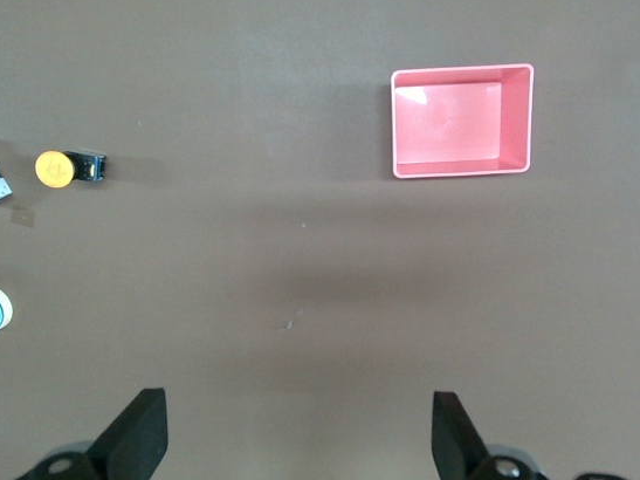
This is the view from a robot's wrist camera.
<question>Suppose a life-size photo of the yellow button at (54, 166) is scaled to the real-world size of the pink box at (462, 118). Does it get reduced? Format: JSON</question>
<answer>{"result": "no"}</answer>
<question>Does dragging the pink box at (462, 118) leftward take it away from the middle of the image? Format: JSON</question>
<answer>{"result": "no"}</answer>
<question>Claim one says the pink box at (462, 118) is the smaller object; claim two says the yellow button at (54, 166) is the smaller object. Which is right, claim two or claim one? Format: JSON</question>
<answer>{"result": "claim two"}</answer>
